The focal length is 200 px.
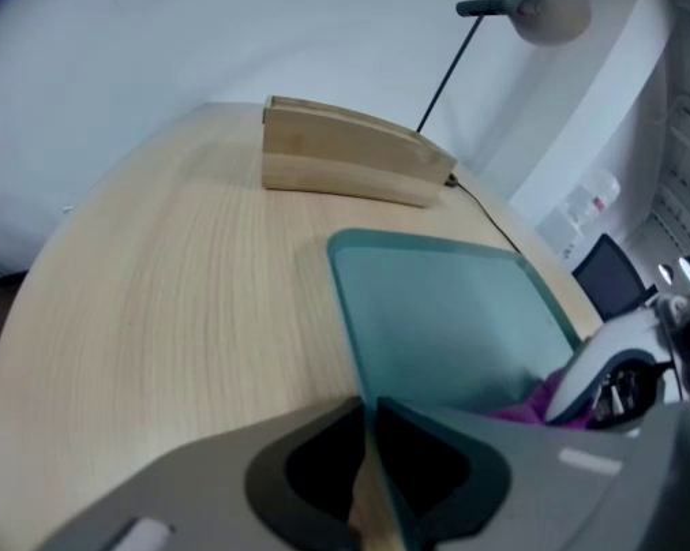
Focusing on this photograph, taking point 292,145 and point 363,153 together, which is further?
point 363,153

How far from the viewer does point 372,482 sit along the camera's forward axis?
81 mm

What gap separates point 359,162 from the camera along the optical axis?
212 millimetres

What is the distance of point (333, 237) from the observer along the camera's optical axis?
17.1 cm

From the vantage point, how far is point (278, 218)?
183 mm

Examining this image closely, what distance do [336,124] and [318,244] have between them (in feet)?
0.39

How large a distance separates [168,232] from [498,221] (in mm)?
558

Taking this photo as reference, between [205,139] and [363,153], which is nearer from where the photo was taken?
[363,153]

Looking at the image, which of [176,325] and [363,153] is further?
[363,153]

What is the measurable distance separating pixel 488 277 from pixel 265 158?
10.93 inches

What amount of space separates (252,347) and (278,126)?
0.603ft

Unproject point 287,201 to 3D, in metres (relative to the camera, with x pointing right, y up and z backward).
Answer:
(-0.059, 0.077, -0.205)

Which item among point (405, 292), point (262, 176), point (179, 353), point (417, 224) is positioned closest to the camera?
point (179, 353)

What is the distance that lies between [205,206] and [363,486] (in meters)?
0.24

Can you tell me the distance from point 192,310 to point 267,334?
0.05 m

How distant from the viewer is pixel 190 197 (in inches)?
6.78

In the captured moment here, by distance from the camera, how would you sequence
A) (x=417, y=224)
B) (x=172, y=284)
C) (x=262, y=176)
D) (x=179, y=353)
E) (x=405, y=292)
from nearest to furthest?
(x=179, y=353)
(x=172, y=284)
(x=405, y=292)
(x=262, y=176)
(x=417, y=224)

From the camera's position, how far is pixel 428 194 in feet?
0.88

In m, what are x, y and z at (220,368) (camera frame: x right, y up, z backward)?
(-0.066, -0.048, -0.092)

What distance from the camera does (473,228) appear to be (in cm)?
31.2

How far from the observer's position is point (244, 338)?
0.11 metres

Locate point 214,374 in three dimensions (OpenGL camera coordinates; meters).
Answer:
(-0.068, -0.050, -0.089)

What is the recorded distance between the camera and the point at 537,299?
9.19 inches
